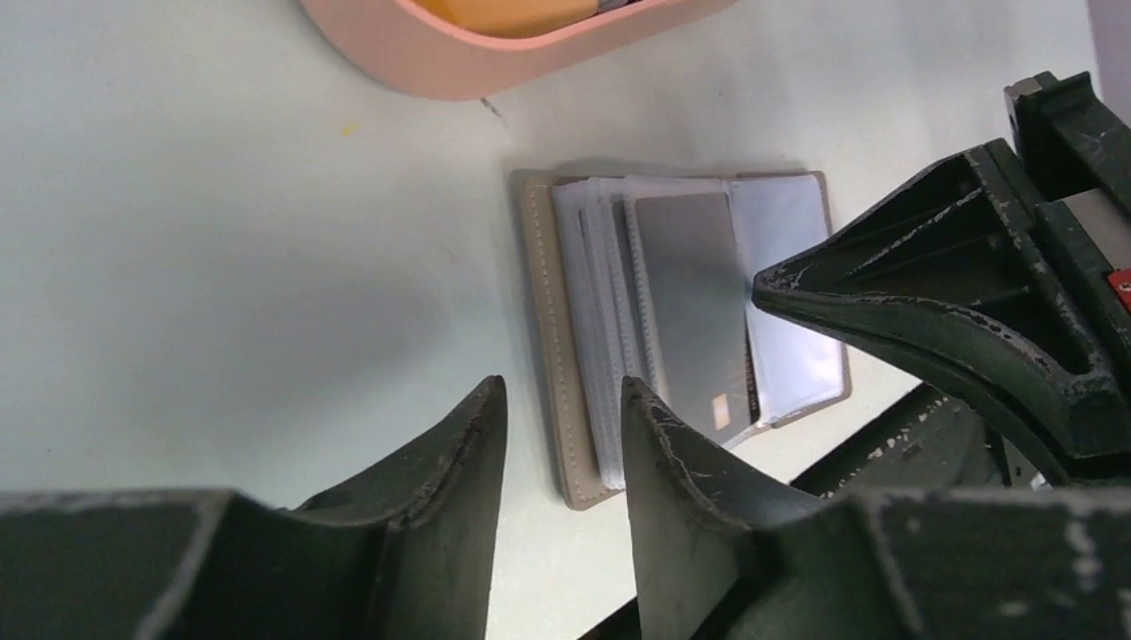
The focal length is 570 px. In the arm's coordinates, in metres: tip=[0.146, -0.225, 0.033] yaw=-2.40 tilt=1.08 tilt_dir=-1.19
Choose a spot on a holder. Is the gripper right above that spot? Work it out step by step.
Holder: at (548, 332)
Going straight down, the gripper lands at: (511, 388)
Offset right in the image ≈ 0.011 m
Offset up in the image ≈ 0.017 m
Image right, in the arm's axes = (cos(yaw), sin(yaw)) = (cos(-2.40), sin(-2.40)) = (-0.737, -0.675)
Image up, in the arm's axes = (-sin(yaw), cos(yaw)) = (0.675, -0.737)
Move = offset right × image right + offset up × image up = 0.011 × (-0.737, -0.675) + 0.017 × (0.675, -0.737) = (0.003, -0.020) m
New position = tip + move = (0.146, -0.225) + (0.003, -0.020) = (0.149, -0.245) m
Distance to move = √(0.003² + (-0.020)²) = 0.02022 m
Lined up (within 0.02 m)? 0.02022 ≥ 0.02, so no
